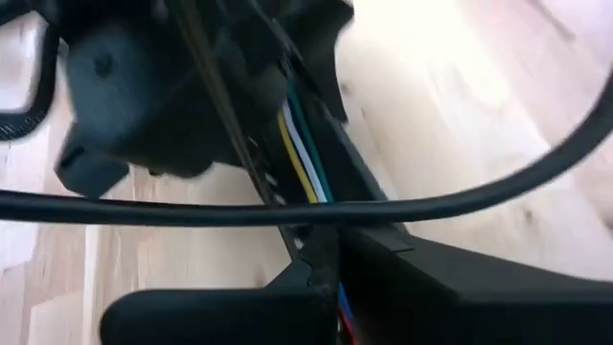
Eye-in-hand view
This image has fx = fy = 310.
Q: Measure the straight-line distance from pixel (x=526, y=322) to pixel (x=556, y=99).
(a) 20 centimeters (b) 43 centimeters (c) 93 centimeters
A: a
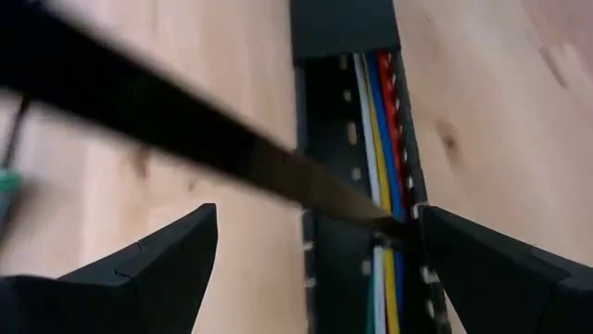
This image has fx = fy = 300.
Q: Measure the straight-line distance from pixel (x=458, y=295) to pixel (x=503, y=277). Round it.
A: 2 centimeters.
